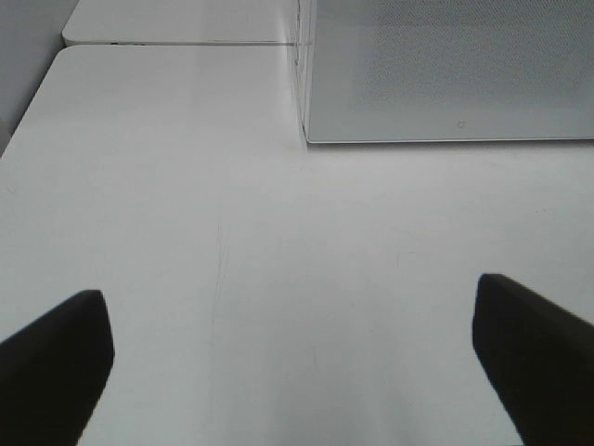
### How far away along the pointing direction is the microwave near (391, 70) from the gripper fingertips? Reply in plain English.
In the pointing direction, the distance still to close between the jaws and the microwave near (391, 70) is 37.3 cm.

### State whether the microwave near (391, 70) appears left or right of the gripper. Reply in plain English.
To reach the microwave near (391, 70), the hand has to go right.

